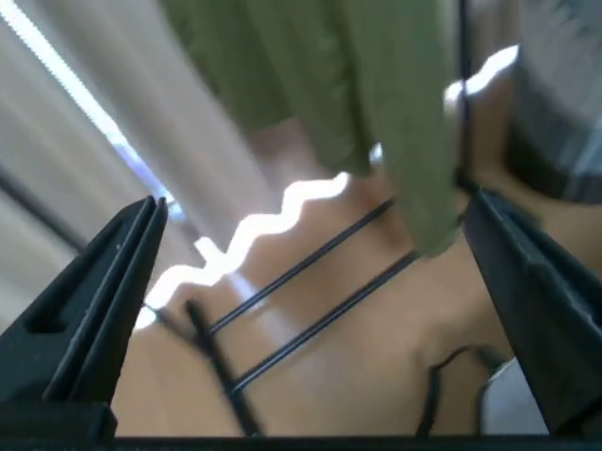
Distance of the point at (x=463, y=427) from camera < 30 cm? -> no
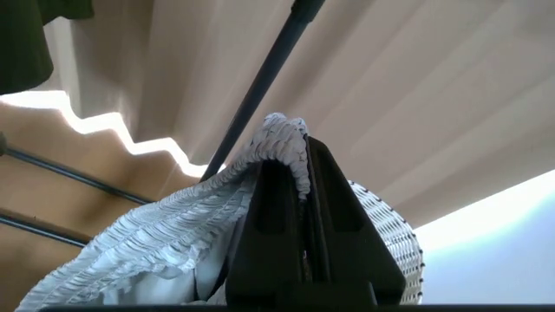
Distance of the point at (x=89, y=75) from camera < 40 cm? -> no
